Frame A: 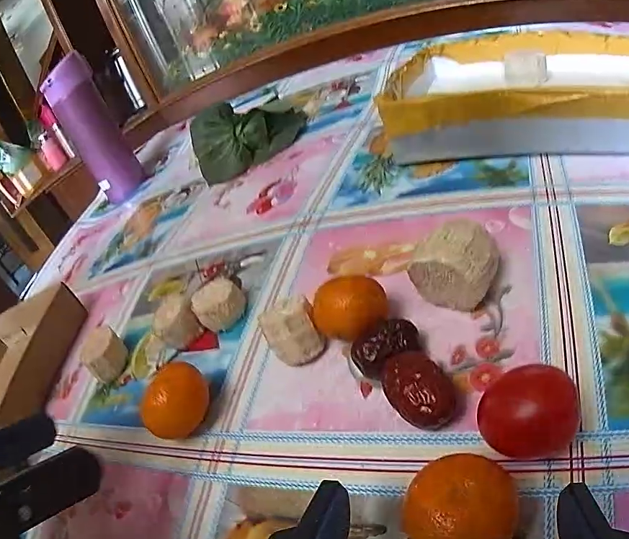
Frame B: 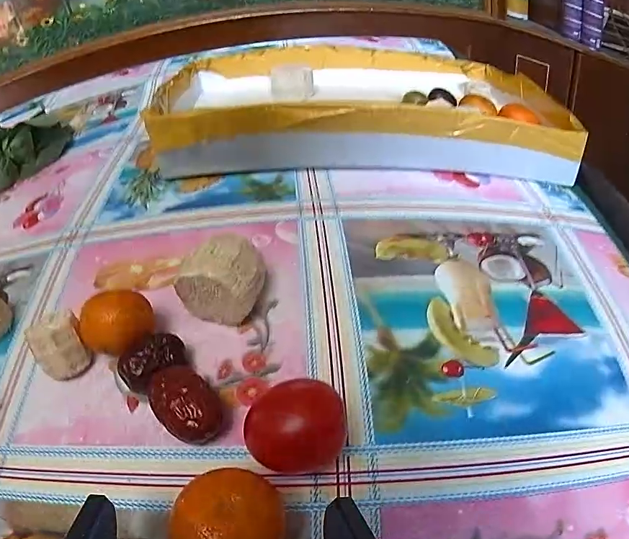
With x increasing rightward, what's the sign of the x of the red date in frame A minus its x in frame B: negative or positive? positive
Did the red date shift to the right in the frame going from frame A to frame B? no
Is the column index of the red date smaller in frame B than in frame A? yes
